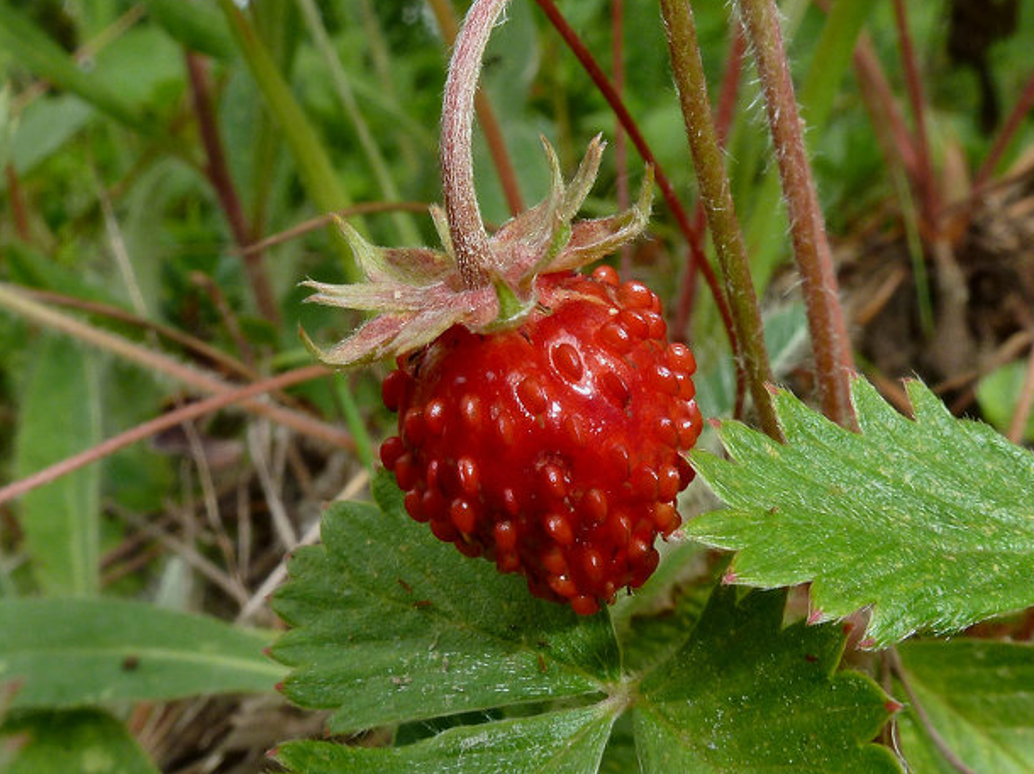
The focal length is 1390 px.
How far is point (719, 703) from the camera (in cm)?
5.8
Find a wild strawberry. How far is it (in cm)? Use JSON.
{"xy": [529, 395], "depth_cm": 5.4}
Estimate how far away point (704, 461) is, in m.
0.057
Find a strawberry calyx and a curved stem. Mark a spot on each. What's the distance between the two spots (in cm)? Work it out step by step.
Strawberry calyx: at (472, 270), depth: about 5.6 cm
Curved stem: at (689, 93), depth: about 6.1 cm
Offset across the image: about 1.2 cm
Depth offset = 6.1 - 5.6 = 0.5 cm
Distance = sqrt(offset across the image^2 + depth offset^2) = sqrt(1.2^2 + 0.5^2) = 1.3 cm
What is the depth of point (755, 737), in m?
0.057
